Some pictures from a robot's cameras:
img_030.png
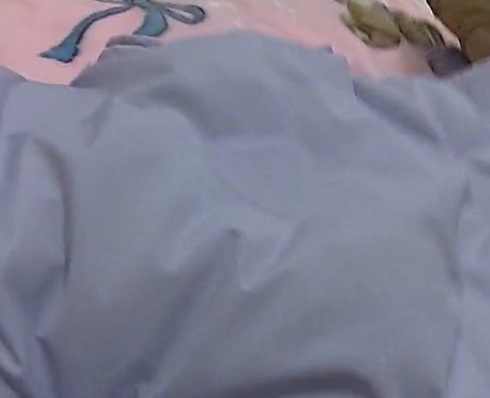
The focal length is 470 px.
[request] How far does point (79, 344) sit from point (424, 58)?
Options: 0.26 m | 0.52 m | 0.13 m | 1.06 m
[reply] 0.52 m
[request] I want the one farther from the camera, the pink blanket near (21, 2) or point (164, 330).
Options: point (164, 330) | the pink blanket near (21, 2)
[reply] the pink blanket near (21, 2)
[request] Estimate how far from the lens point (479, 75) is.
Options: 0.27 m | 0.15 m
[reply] 0.27 m
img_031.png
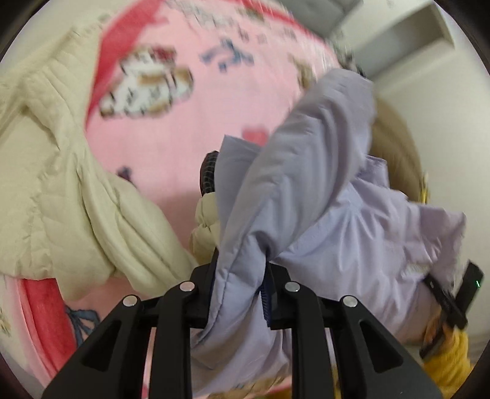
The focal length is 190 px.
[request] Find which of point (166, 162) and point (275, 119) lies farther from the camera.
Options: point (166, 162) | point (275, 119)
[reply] point (275, 119)
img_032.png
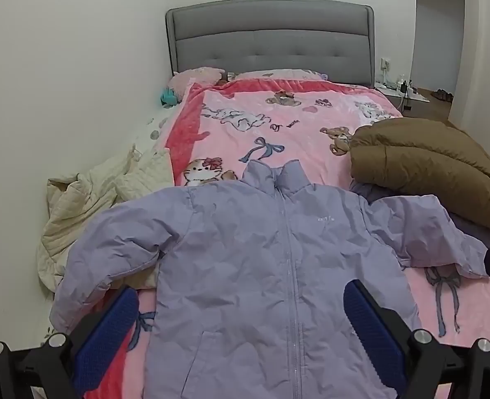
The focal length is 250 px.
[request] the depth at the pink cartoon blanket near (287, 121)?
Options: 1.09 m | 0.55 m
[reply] 1.09 m
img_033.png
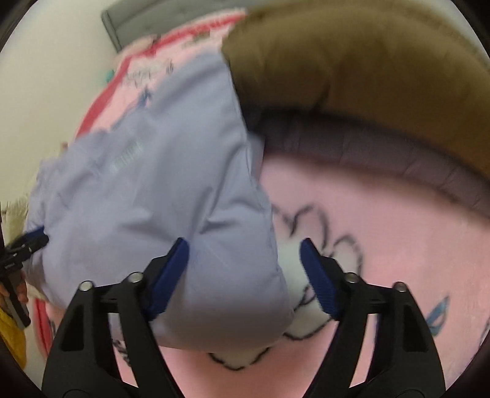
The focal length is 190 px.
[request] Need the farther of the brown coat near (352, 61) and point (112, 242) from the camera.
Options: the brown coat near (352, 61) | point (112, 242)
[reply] point (112, 242)
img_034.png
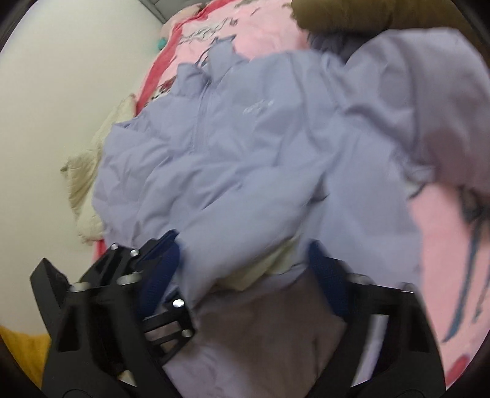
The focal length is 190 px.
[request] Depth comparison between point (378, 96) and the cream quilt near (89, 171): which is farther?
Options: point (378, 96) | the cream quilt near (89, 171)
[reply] the cream quilt near (89, 171)
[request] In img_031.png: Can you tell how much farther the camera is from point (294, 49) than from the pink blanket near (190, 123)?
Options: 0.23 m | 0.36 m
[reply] 0.36 m
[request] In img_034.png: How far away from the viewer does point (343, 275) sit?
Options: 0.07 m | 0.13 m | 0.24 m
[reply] 0.07 m
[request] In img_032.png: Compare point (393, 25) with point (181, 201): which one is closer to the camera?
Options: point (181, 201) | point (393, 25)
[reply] point (181, 201)
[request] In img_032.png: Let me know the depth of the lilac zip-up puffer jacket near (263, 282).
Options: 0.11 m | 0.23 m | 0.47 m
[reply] 0.47 m
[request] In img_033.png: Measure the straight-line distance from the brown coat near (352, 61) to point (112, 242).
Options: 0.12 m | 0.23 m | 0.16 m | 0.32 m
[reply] 0.23 m
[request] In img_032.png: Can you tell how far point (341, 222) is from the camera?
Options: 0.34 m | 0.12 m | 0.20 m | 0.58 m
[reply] 0.58 m
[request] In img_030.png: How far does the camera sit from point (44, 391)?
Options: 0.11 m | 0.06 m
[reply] 0.11 m
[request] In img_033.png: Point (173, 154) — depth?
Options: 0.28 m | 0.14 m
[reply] 0.14 m
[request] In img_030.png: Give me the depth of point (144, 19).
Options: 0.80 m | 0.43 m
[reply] 0.43 m
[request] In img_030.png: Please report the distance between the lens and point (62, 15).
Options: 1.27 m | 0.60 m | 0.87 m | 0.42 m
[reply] 0.42 m
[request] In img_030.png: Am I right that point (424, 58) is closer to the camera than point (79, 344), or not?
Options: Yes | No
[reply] No
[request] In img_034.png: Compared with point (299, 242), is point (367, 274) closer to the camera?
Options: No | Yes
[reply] Yes
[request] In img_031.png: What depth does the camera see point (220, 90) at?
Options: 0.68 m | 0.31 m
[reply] 0.31 m
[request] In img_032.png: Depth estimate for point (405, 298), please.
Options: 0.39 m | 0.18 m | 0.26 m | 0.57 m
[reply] 0.39 m
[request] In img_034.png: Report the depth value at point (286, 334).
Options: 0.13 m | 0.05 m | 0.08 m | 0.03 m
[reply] 0.13 m
